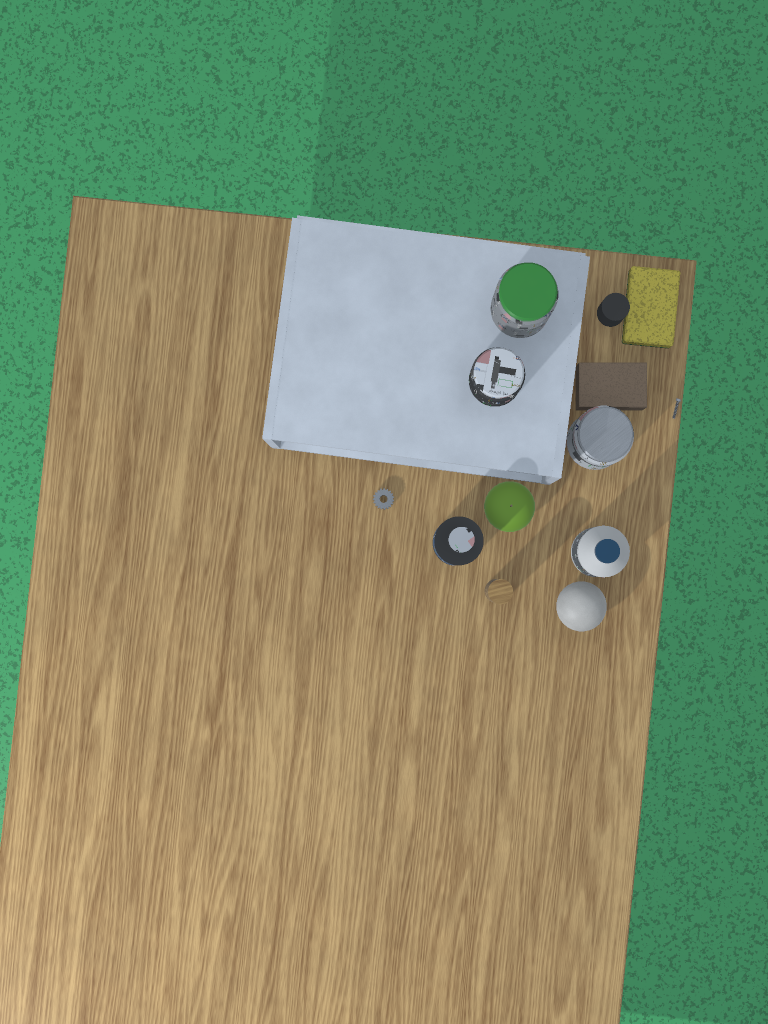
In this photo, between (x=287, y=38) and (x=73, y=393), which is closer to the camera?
(x=73, y=393)

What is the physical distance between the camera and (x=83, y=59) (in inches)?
120.79

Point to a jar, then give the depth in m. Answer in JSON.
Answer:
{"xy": [524, 300], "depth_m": 2.066}

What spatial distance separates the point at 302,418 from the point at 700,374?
1.049m

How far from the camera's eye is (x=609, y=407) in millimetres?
2250

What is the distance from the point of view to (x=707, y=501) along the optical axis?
3037 mm

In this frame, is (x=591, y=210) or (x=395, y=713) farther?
(x=591, y=210)

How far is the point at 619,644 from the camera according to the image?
237.0cm

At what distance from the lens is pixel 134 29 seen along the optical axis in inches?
120.83

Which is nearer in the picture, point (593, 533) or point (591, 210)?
point (593, 533)

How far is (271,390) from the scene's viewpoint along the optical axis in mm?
2210

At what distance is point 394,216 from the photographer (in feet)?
10.026

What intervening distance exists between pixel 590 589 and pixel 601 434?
0.206m

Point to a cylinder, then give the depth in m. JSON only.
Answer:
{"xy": [613, 309], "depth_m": 2.326}

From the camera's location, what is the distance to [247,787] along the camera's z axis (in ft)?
7.767

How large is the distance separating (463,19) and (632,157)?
366mm

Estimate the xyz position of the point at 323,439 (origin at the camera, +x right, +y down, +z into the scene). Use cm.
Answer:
(-7.3, -8.7, 220.8)

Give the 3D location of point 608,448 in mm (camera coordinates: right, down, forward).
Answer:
(276, -78, 2247)

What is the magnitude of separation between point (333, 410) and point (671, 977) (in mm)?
1311
